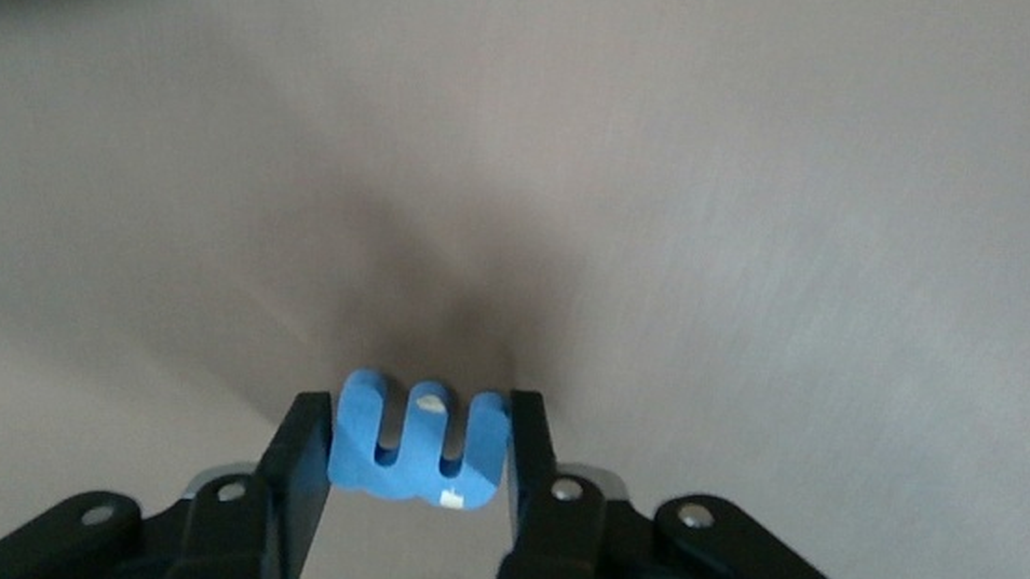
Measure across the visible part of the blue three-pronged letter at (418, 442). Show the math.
Actual size ≈ 2.5 cm
Endpoints: (409, 499), (430, 380)
Size in the image = √((430 - 409)² + (499 - 380)²) = 121 px
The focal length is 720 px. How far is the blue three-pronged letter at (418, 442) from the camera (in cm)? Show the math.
Distance = focal length × actual size / size in the image = 720 × 2.5 / 121 = 14.9 cm
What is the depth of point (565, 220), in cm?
15.4
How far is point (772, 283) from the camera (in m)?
0.155
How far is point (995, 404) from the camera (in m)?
0.158
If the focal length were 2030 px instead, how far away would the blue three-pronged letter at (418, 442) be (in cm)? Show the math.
Distance = focal length × actual size / size in the image = 2030 × 2.5 / 121 = 41.9 cm
